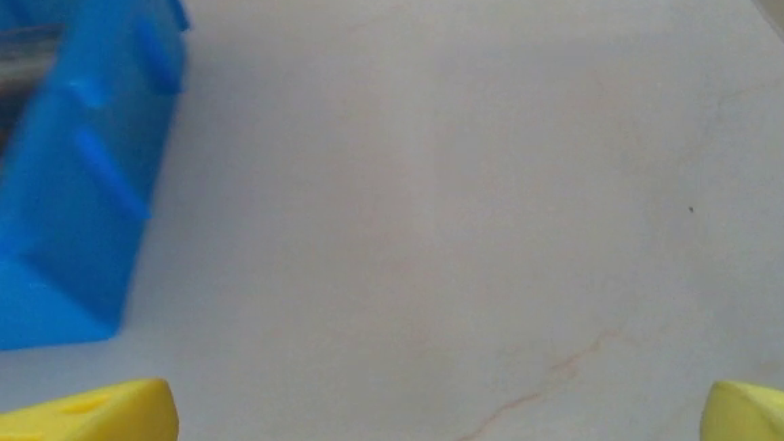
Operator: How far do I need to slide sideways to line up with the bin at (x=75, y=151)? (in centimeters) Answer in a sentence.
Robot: The sideways correction needed to align the end effector with the bin at (x=75, y=151) is 14.4 cm to the left.
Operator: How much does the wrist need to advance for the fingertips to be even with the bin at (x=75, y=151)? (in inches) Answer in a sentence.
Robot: The bin at (x=75, y=151) lies ahead of the gripper tips, along the gripper axis, by 5.1 in.
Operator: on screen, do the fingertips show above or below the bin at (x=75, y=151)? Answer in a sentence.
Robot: In the image, the fingertips are below the bin at (x=75, y=151).
